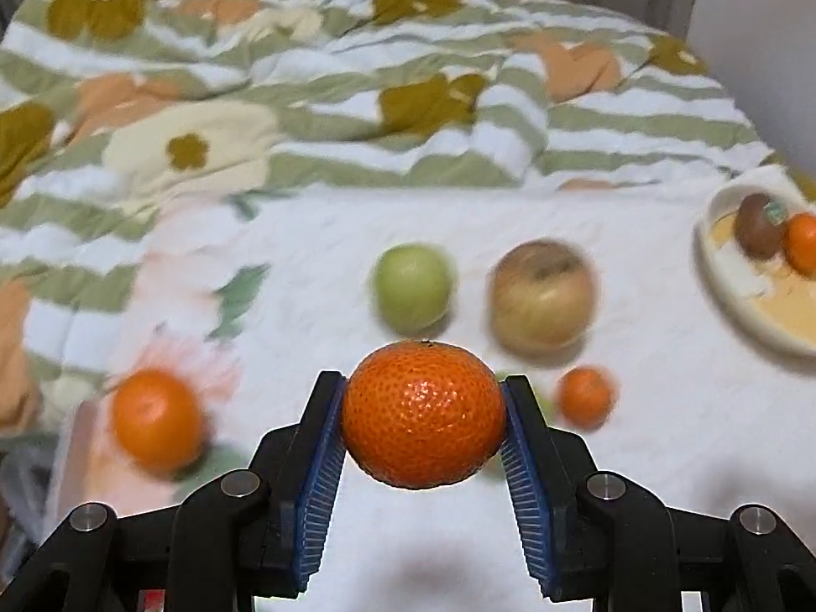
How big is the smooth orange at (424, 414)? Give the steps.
Actual span ≈ 3.4 cm
Edges: (342, 414), (504, 414)
Span in pixels = 504 - 342 = 162 px
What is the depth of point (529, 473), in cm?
8.4
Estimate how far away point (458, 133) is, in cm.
70.3
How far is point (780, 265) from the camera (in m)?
0.401
